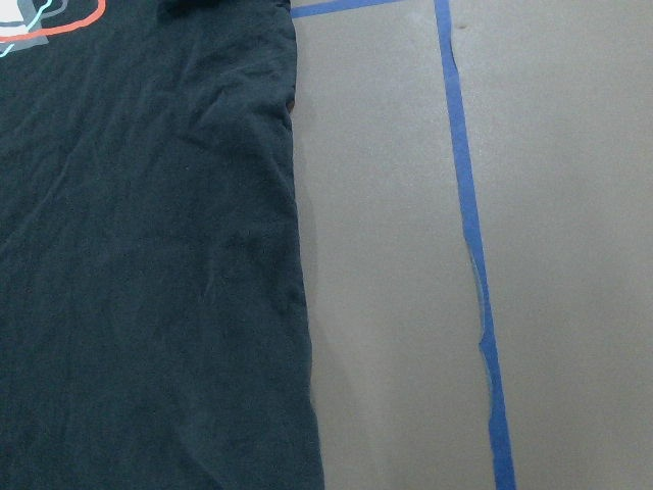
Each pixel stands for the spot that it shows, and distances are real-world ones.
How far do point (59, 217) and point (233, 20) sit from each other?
0.194m

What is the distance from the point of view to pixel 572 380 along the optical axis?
24.8cm

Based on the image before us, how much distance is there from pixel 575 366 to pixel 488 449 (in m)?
0.064

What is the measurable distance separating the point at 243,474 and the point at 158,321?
0.345 feet

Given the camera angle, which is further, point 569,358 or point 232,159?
point 232,159

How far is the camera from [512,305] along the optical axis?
0.870ft

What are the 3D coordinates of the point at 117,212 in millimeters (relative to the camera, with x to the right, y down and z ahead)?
(-146, -21, 327)

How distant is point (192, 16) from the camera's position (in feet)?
1.219

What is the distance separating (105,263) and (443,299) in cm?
22.0

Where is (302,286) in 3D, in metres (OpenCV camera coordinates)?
(-0.015, 0.026, 0.288)

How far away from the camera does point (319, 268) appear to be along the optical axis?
0.957 feet

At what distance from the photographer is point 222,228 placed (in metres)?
0.307

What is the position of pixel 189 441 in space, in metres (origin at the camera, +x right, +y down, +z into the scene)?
(-0.078, 0.112, 0.267)

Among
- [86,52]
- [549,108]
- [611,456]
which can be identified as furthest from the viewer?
[86,52]

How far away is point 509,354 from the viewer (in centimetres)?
25.8

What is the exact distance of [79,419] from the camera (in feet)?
0.933

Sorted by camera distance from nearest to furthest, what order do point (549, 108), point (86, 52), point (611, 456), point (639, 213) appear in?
point (611, 456) < point (639, 213) < point (549, 108) < point (86, 52)

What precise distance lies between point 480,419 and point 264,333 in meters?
0.127

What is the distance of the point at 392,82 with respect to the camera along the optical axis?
325mm

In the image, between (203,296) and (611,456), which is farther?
(203,296)

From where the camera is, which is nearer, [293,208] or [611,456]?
[611,456]

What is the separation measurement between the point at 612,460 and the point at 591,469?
0.011 m

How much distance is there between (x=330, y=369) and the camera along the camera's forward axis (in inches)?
10.70
